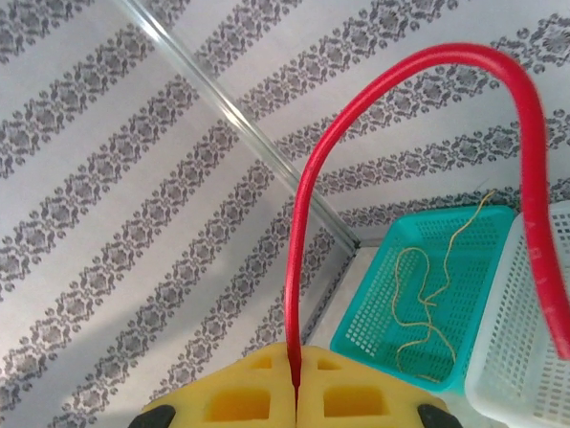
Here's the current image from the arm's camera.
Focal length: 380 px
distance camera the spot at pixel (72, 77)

Around 73.7 cm.

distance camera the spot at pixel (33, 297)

Around 67.2 cm.

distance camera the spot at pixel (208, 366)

Around 84.8 cm.

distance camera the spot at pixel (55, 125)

Around 71.5 cm.

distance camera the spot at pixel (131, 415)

Around 74.8 cm.

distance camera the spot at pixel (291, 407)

Around 6.2 cm.

